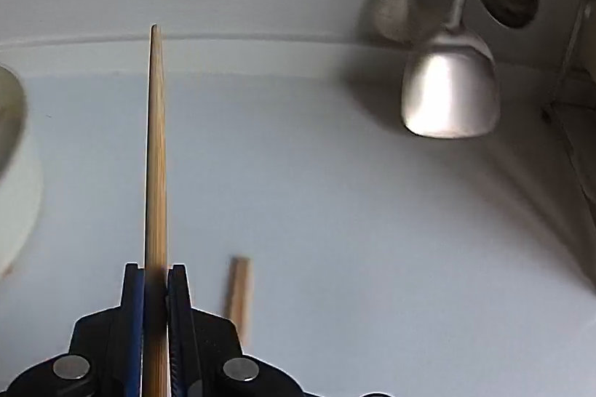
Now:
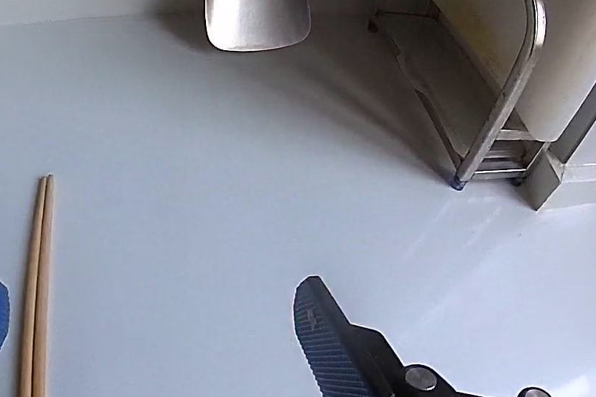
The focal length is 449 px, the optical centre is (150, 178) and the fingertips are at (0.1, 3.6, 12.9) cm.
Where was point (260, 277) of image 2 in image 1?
[431, 377]
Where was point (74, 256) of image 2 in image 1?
[267, 347]
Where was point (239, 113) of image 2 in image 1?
[429, 205]
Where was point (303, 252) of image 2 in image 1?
[472, 357]
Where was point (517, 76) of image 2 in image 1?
out of view
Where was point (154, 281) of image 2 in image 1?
[340, 377]
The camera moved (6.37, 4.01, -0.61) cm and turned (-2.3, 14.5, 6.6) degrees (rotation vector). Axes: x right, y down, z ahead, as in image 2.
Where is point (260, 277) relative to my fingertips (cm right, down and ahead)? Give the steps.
Same point in image 1: (431, 377)
Lens distortion: too large to triangulate
Estimated depth: about 25.7 cm
Right of the camera: about 6.5 cm
Down from the camera: about 5.9 cm
Offset = (right, down, depth) - fingertips = (6.5, 5.9, 25.7) - (0.1, 3.6, 12.9) = (6.4, 2.3, 12.8) cm
Would closing now pinch that exact spot? no
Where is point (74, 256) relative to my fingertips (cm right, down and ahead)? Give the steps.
Same point in image 1: (267, 347)
Lens distortion: too large to triangulate
Estimated depth: about 27.4 cm
Right of the camera: about -4.7 cm
Down from the camera: about 4.9 cm
Offset = (right, down, depth) - fingertips = (-4.7, 4.9, 27.4) - (0.1, 3.6, 12.9) = (-4.8, 1.3, 14.5) cm
Would closing now pinch that exact spot? no
